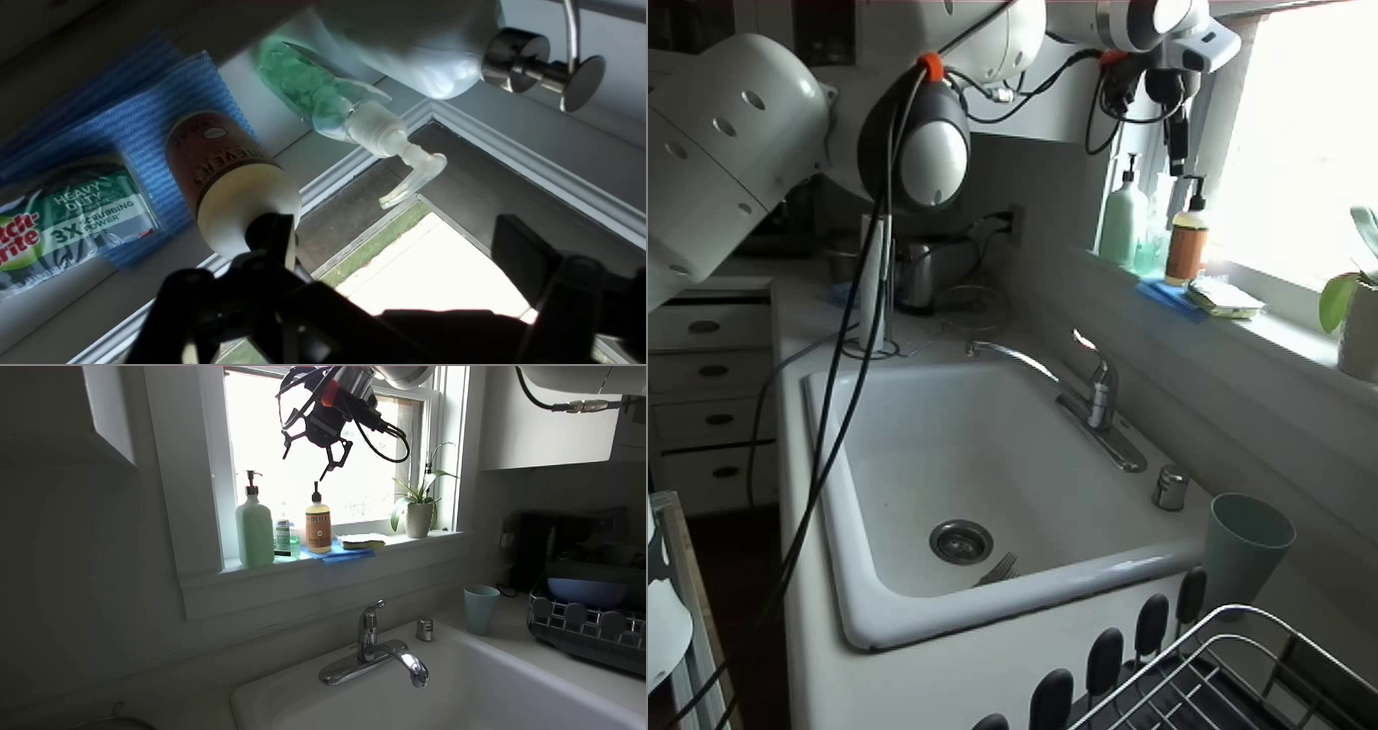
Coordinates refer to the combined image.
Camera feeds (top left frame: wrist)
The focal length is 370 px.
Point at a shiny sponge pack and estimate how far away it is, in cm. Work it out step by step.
Pixel: (86, 218)
Edge pixels: (44, 172), (81, 263)
Span in pixels = √((81 − 44)² + (263 − 172)²) = 98 px
Physical span ≈ 7.4 cm
Distance = focal length × physical span ÷ span in pixels = 370 × 7.4 ÷ 98 = 27.9 cm
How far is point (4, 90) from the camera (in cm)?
40.1
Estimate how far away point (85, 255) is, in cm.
28.5
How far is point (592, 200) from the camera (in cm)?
24.4
